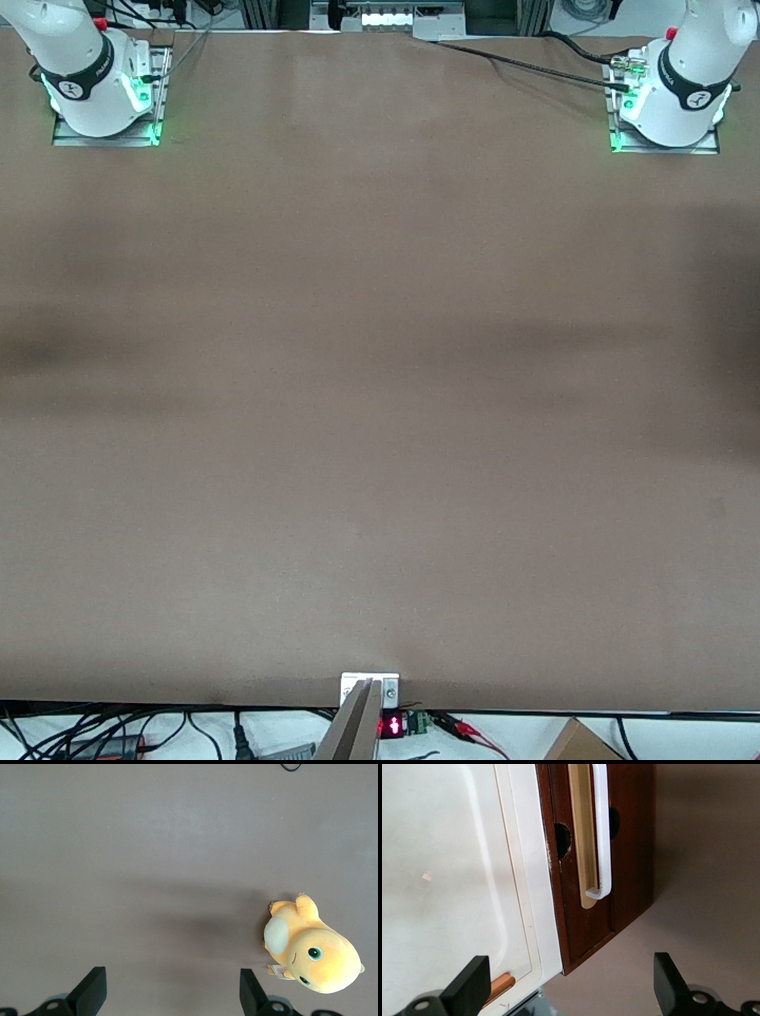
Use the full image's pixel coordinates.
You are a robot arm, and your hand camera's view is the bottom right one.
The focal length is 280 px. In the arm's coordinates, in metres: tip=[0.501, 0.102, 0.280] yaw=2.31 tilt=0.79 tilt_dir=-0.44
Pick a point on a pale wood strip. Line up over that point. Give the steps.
Pale wood strip: at (582, 851)
Where the gripper would land: (733, 824)
Error right in the picture ≈ -0.110 m
Error up in the picture ≈ -0.015 m
Picture right, in the arm's axes = (cos(yaw), sin(yaw)) = (cos(2.31), sin(2.31)) = (-0.674, 0.739)
Picture up, in the arm's axes = (-sin(yaw), cos(yaw)) = (-0.739, -0.674)
Move = error right × picture right + error up × picture up = -0.110 × (-0.674, 0.739) + (-0.015) × (-0.739, -0.674) = (0.085, -0.071) m
New position = tip + move = (0.501, 0.102) + (0.085, -0.071) = (0.586, 0.031) m
Length of the move = √(0.085² + (-0.071)²) = 0.111 m
Lined up before moving (within 0.02 m)? 0.111 ≥ 0.02, so no
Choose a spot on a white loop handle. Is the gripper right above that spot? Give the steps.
White loop handle: at (599, 822)
Where the gripper would land: (733, 824)
Error right in the picture ≈ -0.084 m
Error up in the picture ≈ 0.027 m
Picture right, in the arm's axes = (cos(yaw), sin(yaw)) = (cos(2.31), sin(2.31)) = (-0.674, 0.739)
Picture up, in the arm's axes = (-sin(yaw), cos(yaw)) = (-0.739, -0.674)
Move = error right × picture right + error up × picture up = -0.084 × (-0.674, 0.739) + 0.027 × (-0.739, -0.674) = (0.037, -0.080) m
New position = tip + move = (0.501, 0.102) + (0.037, -0.080) = (0.538, 0.022) m
Length of the move = √(0.037² + (-0.080)²) = 0.088 m
Lined up (within 0.02 m)? 0.088 ≥ 0.02, so no
